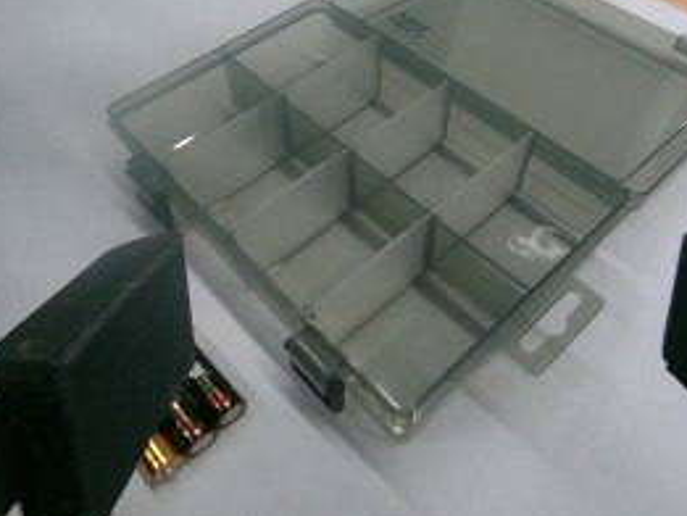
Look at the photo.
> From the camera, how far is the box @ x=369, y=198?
I'd say 25.6 centimetres.
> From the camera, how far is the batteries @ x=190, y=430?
I'd say 21.2 centimetres.
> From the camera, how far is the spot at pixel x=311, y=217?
I'd say 25.6 centimetres.
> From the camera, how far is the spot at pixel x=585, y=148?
I'd say 28.6 centimetres.
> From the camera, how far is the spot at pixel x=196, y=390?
I'd say 21.9 centimetres.
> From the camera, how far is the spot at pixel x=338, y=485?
I'd say 21.1 centimetres.
